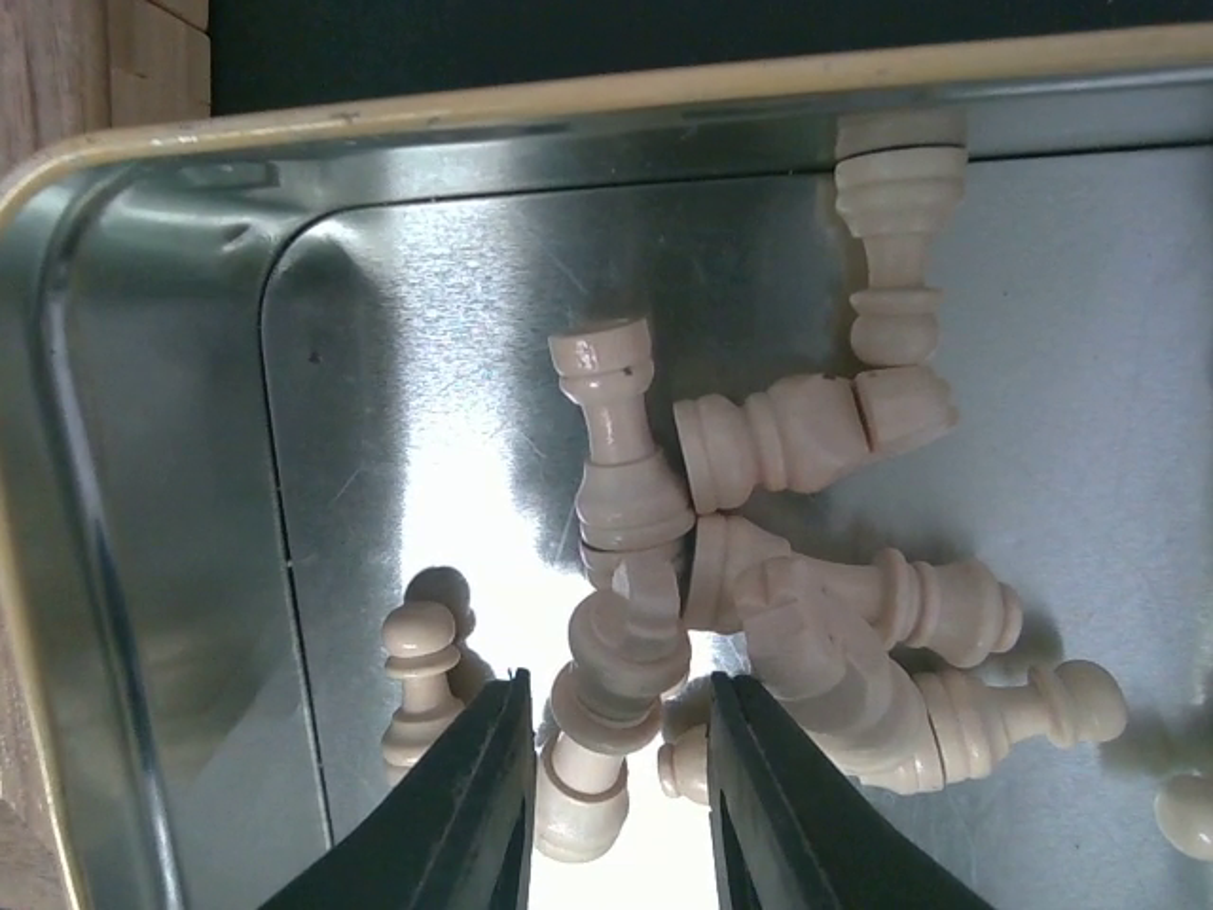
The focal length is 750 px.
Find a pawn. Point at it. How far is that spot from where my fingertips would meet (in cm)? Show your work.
Where the fingertips would meet: at (620, 715), depth ≈ 9.6 cm
Pawn: at (1177, 806), depth ≈ 10.9 cm
Ahead = object depth − fingertip depth = 10.9 − 9.6 = 1.3 cm
Right of the fingertips ≈ 8.3 cm
Down from the fingertips ≈ 1.8 cm
Total distance = √(ahead² + right² + down²) = √(1.3² + 8.3² + 1.8²) = 8.6 cm
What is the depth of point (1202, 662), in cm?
11.6
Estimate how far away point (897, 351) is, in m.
0.098
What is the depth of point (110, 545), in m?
0.084
